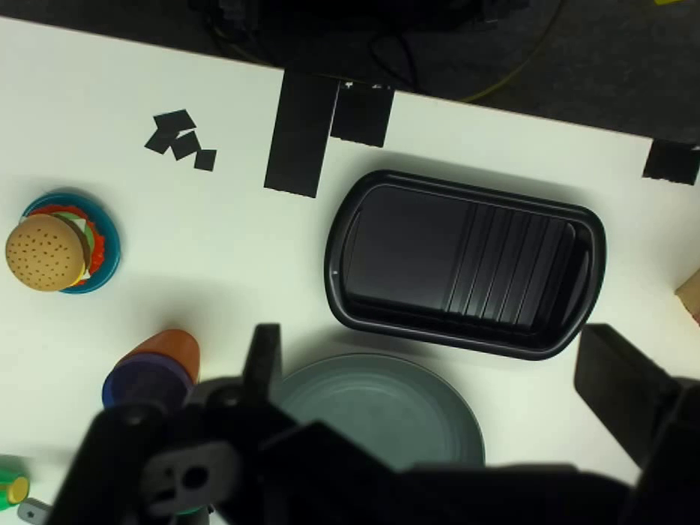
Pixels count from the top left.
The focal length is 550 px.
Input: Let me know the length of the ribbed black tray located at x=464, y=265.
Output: roughly 10 inches
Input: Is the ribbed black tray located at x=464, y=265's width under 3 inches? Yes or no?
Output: no
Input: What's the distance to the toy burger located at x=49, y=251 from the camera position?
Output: roughly 19 inches
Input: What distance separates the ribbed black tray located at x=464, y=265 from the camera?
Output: roughly 21 inches
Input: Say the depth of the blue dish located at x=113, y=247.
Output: roughly 21 inches
